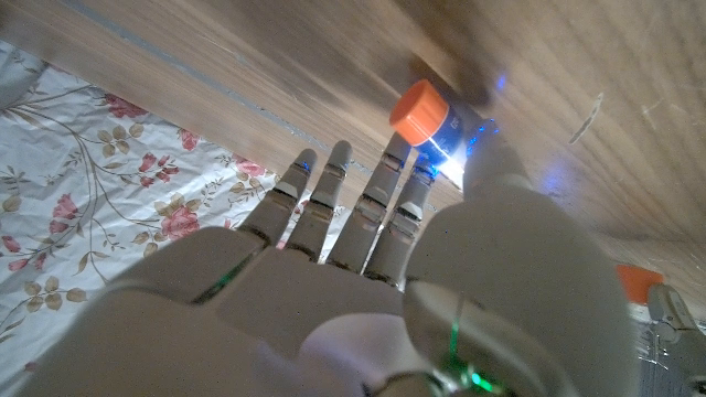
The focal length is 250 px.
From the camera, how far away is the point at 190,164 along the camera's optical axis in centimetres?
43.3

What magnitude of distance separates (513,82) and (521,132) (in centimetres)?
3.8

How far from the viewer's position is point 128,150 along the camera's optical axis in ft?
1.311

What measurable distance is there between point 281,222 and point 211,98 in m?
0.215

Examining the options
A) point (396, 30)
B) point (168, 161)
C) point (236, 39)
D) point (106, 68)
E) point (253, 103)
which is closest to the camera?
point (396, 30)

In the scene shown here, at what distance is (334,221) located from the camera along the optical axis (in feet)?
1.799

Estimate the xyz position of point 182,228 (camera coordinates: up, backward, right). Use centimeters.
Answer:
(-3.5, -42.6, -30.1)

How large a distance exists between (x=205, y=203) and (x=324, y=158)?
0.276 metres

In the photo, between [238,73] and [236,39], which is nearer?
[236,39]

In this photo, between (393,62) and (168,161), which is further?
(168,161)

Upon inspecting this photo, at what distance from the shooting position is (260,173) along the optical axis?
0.481 meters

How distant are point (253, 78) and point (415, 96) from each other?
0.140m

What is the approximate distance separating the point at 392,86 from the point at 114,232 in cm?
48.3

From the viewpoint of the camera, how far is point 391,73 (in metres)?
0.134

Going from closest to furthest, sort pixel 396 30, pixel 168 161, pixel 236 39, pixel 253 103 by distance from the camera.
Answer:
1. pixel 396 30
2. pixel 236 39
3. pixel 253 103
4. pixel 168 161

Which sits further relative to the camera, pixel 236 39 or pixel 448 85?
pixel 236 39

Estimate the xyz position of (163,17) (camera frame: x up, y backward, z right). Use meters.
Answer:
(0.113, -0.159, -0.125)

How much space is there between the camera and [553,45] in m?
0.093

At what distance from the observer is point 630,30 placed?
0.080 m

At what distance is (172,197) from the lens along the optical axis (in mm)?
422

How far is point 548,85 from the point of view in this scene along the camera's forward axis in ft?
0.355

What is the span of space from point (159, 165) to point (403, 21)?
470 mm

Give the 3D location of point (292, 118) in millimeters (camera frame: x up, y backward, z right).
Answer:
(76, -231, -60)
